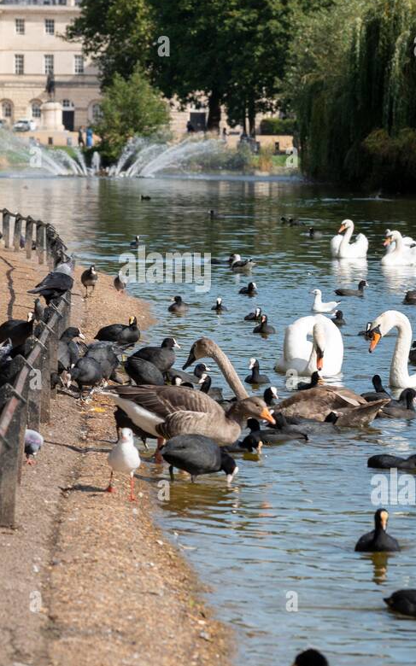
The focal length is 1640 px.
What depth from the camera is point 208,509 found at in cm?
1138

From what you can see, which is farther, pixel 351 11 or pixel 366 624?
pixel 351 11

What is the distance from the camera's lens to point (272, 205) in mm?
48142

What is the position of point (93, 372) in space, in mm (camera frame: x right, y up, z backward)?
(-1026, -356, -14719)

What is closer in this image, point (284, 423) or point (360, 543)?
point (360, 543)

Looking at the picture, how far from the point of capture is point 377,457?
12632 millimetres

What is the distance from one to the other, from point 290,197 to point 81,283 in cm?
2854

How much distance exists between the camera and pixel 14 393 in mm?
9550

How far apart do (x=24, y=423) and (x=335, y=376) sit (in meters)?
7.72

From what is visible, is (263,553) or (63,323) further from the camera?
(63,323)

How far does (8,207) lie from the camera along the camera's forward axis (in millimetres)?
46040

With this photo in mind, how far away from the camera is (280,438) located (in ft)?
45.0

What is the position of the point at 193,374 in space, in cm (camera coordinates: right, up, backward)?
(-14, -41, -1629)

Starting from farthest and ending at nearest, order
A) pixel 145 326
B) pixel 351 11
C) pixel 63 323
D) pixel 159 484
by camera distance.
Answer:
pixel 351 11 > pixel 145 326 > pixel 63 323 > pixel 159 484

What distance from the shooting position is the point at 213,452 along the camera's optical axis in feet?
38.4

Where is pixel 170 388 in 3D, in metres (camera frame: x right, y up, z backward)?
(-0.29, -0.42, -12.64)

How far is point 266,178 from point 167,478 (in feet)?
191

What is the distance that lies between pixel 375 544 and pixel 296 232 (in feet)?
88.6

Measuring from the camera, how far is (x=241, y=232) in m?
37.1

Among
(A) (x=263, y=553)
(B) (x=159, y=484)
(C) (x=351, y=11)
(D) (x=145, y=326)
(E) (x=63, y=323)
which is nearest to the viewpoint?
(A) (x=263, y=553)

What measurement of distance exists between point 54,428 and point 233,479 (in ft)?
5.54

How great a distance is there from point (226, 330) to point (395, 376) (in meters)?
4.55

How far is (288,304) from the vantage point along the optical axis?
78.1 feet
